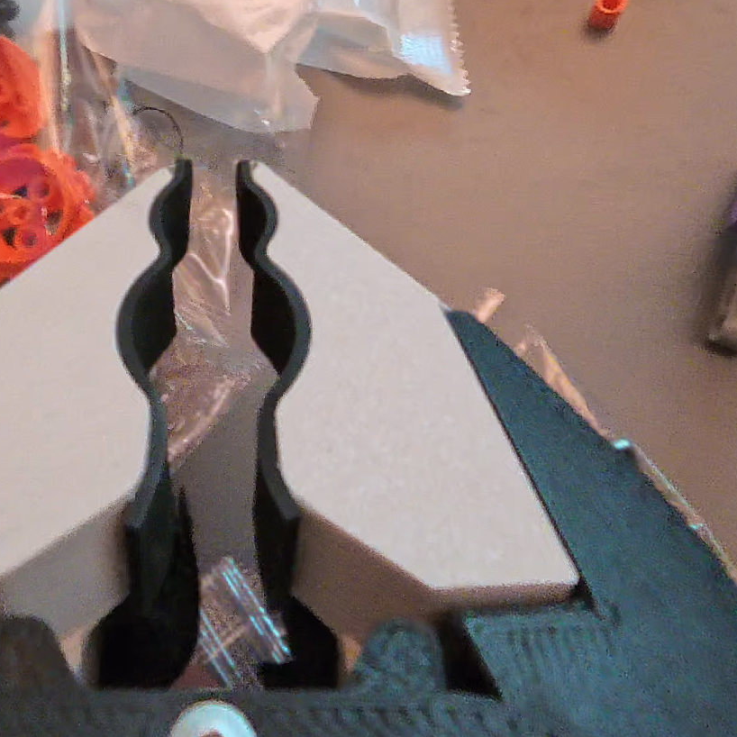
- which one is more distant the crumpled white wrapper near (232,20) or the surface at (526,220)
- the surface at (526,220)
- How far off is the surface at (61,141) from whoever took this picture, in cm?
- around 17.6 cm
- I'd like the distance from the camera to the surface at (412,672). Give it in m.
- around 0.063 m
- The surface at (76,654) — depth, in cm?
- around 7.4 cm
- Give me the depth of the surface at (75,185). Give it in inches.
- around 7.1 in
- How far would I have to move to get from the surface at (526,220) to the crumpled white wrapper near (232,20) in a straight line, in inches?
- around 3.6 in
